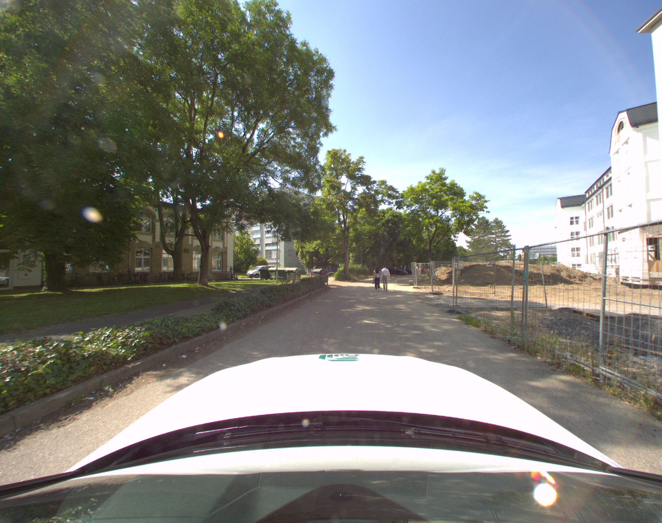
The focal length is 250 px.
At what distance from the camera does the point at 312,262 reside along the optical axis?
140 ft

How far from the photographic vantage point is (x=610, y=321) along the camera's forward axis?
6487mm

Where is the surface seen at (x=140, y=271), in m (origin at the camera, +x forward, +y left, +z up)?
(22.77, 17.97, -1.06)

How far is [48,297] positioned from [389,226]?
110 ft

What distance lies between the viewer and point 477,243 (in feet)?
255

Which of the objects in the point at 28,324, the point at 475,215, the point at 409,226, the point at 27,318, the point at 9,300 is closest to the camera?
the point at 28,324

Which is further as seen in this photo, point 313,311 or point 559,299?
point 559,299

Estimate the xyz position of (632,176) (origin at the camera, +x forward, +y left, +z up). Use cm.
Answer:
(2818, -3381, 940)

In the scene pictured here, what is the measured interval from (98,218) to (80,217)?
1.32 meters

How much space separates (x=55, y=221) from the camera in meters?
9.92

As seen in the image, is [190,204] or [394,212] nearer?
[190,204]

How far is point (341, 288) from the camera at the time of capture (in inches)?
699

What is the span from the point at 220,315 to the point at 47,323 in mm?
4199

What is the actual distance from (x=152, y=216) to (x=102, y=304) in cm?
1826

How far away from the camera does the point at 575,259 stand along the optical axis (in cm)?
6289

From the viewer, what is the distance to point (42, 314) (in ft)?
22.8

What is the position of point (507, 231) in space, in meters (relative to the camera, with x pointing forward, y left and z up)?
(73.66, -50.99, 8.33)

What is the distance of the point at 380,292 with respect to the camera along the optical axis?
52.3 ft

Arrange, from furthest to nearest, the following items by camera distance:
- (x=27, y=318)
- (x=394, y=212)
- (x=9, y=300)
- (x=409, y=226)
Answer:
(x=394, y=212) → (x=409, y=226) → (x=9, y=300) → (x=27, y=318)

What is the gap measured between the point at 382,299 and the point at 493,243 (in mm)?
82790

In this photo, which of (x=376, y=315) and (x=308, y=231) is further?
(x=308, y=231)

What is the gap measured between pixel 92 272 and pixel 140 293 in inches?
518

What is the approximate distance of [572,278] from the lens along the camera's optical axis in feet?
81.9
